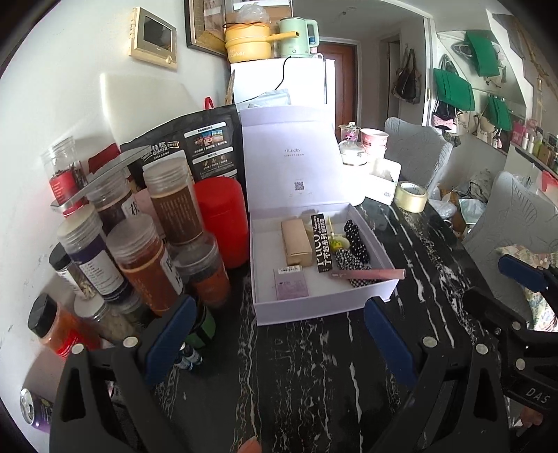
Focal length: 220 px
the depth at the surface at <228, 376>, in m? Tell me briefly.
Roughly 0.241 m.
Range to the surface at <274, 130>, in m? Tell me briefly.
Depth: 0.469 m.
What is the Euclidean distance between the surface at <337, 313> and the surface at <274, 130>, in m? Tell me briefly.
Somewhere around 0.418 m.
